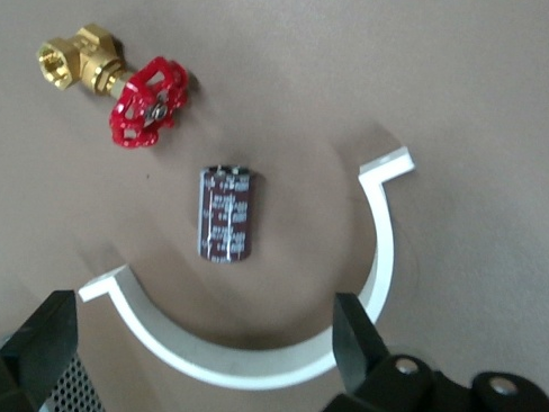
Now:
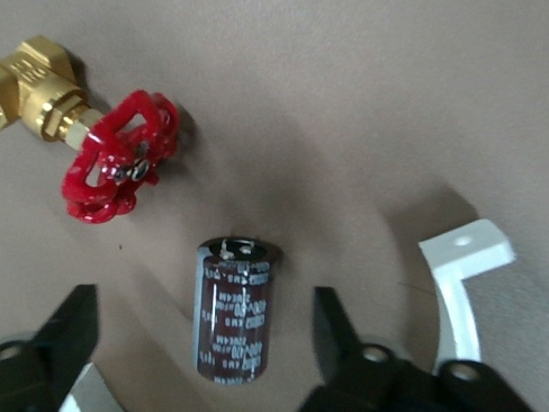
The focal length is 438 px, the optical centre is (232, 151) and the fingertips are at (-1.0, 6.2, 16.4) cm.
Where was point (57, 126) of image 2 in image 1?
[105, 84]
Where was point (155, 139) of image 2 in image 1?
[171, 91]
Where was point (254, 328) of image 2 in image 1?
[239, 222]
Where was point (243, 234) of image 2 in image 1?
[234, 163]
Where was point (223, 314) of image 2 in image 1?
[216, 211]
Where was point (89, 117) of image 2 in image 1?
[126, 76]
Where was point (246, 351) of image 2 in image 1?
[233, 238]
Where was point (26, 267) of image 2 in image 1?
[81, 190]
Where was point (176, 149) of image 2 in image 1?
[186, 101]
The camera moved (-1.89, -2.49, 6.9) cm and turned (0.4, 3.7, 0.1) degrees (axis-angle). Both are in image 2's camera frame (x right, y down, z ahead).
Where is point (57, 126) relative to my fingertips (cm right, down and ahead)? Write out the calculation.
Match in image 1: (105, 84)
Lens distortion: small
Corrected for the turn = (105, 84) rotated by (-0.4, -3.7, -0.1) degrees = (74, 86)
Shift in y = 86 - 126 = -40 px
Pixels from centre = 86 - 151 = -65 px
Depth = (focal length × move down - pixels from centre × move ahead) / shift = (438 × (-2.49) - (-65) × 6.9) / (-40) = (-1090.62 - (-448.5)) / (-40) = -642.12 / (-40) = 16.1 cm
Right of the camera = (x - centre x) × depth / focal length = (57 - 232) × 16.1 / 438 = -6.4 cm
Down from the camera = (y - centre y) × depth / focal length = (126 - 151) × 16.1 / 438 = -0.9 cm
From the fingertips = (right, down, depth) - fingertips = (-6.4, -0.9, 16.1) - (-1.0, 6.2, 16.4) = (-5.4, -7.1, -0.3) cm
Is that point where the fingertips would close? no
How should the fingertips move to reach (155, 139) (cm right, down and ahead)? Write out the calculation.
Match in image 1: (171, 91)
Lens distortion: small
Corrected for the turn = (171, 91) rotated by (-0.4, -3.7, -0.1) degrees = (142, 94)
Shift in y = 94 - 139 = -45 px
Pixels from centre = 94 - 151 = -57 px
Depth = (focal length × move down - pixels from centre × move ahead) / shift = (438 × (-2.49) - (-57) × 6.9) / (-45) = (-1090.62 - (-393.3)) / (-45) = -697.32 / (-45) = 15.5 cm
Right of the camera = (x - centre x) × depth / focal length = (155 - 232) × 15.5 / 438 = -2.7 cm
Down from the camera = (y - centre y) × depth / focal length = (139 - 151) × 15.5 / 438 = -0.4 cm
From the fingertips = (right, down, depth) - fingertips = (-2.7, -0.4, 15.5) - (-1.0, 6.2, 16.4) = (-1.7, -6.6, -0.9) cm
Is that point where the fingertips would close? no
